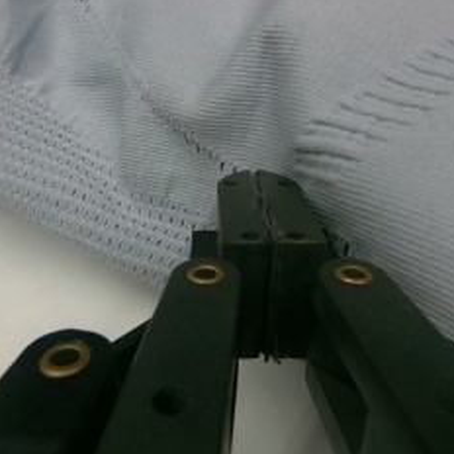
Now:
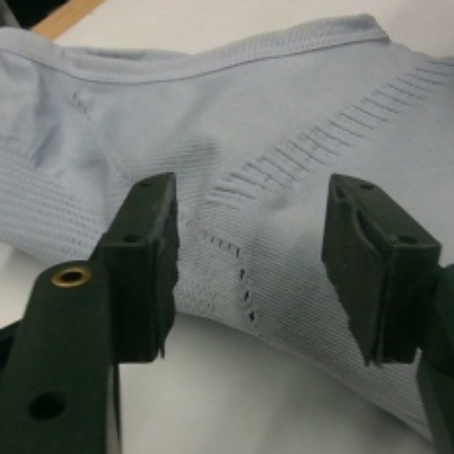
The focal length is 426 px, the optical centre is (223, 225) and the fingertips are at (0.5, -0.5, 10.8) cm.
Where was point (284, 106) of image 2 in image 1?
[398, 5]
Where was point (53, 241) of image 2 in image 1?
[42, 190]
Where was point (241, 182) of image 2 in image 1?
[335, 132]
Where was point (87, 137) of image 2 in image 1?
[87, 39]
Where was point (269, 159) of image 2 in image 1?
[375, 93]
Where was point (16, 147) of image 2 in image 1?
out of view
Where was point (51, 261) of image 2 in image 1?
[39, 220]
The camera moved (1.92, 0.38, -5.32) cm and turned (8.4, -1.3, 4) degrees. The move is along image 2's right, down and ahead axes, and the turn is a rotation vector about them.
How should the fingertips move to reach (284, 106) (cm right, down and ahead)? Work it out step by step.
In image 1: (398, 5)
Lens distortion: small
With the camera's turn undone = (398, 5) rotated by (-8.4, 1.3, -4) degrees = (385, 66)
Parallax in x = 385 - 284 = 101 px
Pixels from centre = 385 - 223 = 162 px
Depth = (focal length * move right - pixels from centre * move ahead) / parallax = (426 * 1.92 - 162 * (-5.32)) / 101 = (817.92 - (-861.84)) / 101 = 1679.76 / 101 = 16.6 cm
Right of the camera = (x - centre x) * depth / focal length = (284 - 223) * 16.6 / 426 = 2.4 cm
Down from the camera = (y - centre y) * depth / focal length = (106 - 225) * 16.6 / 426 = -4.6 cm
From the fingertips = (right, down, depth) - fingertips = (2.4, -4.6, 16.6) - (0.5, -0.5, 10.8) = (1.9, -4.1, 5.8) cm
Between the fingers? no
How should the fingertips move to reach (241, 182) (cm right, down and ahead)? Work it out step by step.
In image 1: (335, 132)
Lens distortion: small
With the camera's turn undone = (335, 132) rotated by (-8.4, 1.3, -4) degrees = (338, 188)
Parallax in x = 338 - 241 = 97 px
Pixels from centre = 338 - 223 = 115 px
Depth = (focal length * move right - pixels from centre * move ahead) / parallax = (426 * 1.92 - 115 * (-5.32)) / 97 = (817.92 - (-611.8)) / 97 = 1429.72 / 97 = 14.7 cm
Right of the camera = (x - centre x) * depth / focal length = (241 - 223) * 14.7 / 426 = 0.6 cm
Down from the camera = (y - centre y) * depth / focal length = (182 - 225) * 14.7 / 426 = -1.5 cm
From the fingertips = (right, down, depth) - fingertips = (0.6, -1.5, 14.7) - (0.5, -0.5, 10.8) = (0.1, -1.0, 3.9) cm
Between the fingers? no
